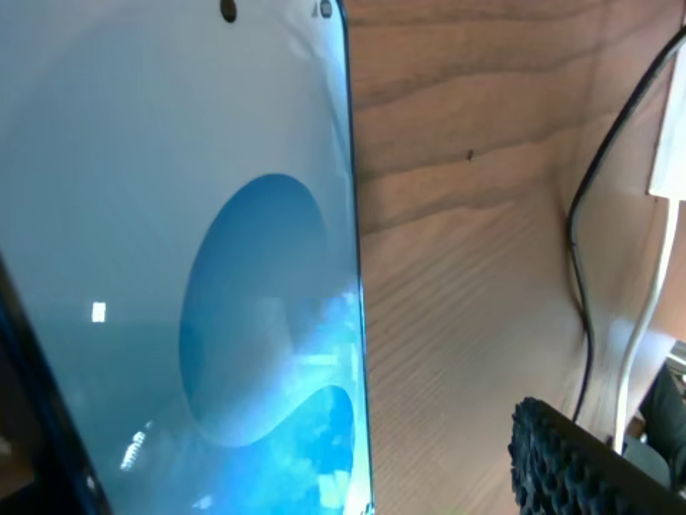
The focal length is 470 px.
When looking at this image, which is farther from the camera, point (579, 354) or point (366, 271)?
point (579, 354)

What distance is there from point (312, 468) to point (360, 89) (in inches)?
3.72

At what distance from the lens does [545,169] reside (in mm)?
192

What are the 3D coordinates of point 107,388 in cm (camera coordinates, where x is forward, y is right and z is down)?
(7.3, -3.6, 2.0)

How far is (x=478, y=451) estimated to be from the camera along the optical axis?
0.229m

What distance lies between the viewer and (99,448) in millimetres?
70

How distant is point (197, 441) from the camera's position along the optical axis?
88 millimetres

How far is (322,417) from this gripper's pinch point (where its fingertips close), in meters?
0.027

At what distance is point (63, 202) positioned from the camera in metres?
0.066

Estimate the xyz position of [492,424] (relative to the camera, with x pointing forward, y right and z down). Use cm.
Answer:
(23.4, 7.6, 8.5)

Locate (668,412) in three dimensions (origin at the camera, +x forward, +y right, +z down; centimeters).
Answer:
(157.3, 113.8, 54.3)

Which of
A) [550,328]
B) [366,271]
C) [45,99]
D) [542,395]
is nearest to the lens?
[45,99]

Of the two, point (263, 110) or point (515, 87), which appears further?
point (515, 87)

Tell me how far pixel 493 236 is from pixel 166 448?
13.5cm

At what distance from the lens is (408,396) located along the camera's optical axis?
0.164 m

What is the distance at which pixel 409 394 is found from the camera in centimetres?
16.4

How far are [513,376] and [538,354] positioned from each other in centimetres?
2.8

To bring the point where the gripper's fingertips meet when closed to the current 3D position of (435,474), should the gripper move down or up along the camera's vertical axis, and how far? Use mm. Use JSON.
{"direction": "down", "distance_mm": 61}

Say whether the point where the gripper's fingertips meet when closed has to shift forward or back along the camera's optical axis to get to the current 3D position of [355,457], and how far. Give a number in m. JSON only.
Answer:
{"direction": "forward", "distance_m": 0.041}

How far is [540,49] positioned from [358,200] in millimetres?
100

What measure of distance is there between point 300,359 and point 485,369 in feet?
0.414

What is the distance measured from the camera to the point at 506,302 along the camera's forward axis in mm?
202

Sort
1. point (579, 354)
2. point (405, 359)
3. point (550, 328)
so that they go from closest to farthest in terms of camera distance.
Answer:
point (405, 359), point (550, 328), point (579, 354)

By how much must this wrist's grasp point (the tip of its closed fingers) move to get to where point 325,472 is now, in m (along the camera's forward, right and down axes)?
(0.030, -0.007, 0.024)

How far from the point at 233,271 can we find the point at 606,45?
20.4 centimetres

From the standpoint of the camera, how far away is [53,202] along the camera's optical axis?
6.5 cm

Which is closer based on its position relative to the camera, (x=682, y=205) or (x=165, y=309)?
(x=165, y=309)
